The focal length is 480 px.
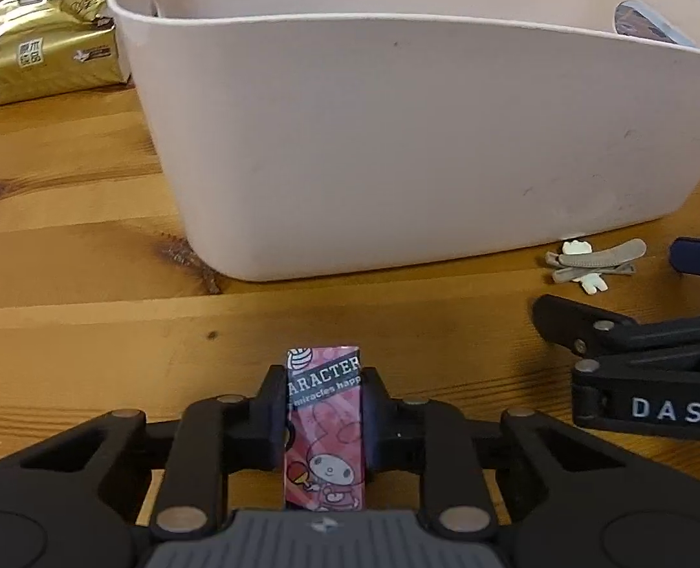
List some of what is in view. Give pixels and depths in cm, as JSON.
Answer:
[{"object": "small pink cartoon-printed packet", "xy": [324, 426], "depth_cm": 12.8}, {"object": "gold tissue pack", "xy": [39, 48], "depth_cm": 25.0}]

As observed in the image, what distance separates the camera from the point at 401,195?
0.157 metres

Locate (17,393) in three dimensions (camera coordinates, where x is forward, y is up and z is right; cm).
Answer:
(15.9, -4.6, -13.4)

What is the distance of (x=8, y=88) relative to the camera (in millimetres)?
266

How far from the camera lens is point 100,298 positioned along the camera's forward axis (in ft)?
0.624

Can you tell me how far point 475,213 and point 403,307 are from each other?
0.050 metres

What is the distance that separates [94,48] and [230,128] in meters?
0.228

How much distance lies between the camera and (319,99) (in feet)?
0.383

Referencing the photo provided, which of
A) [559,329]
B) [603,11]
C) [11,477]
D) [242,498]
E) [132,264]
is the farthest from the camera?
[603,11]

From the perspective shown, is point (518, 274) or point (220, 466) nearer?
point (220, 466)

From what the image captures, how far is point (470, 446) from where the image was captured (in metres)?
0.084

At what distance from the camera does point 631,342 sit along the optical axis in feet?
0.440

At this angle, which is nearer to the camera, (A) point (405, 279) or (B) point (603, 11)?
(A) point (405, 279)

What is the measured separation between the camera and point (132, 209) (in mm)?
222

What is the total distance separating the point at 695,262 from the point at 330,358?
0.203 m

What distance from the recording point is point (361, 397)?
0.426 feet

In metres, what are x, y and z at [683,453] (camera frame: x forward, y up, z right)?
(0.163, -0.075, 0.145)

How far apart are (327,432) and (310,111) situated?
0.281 feet
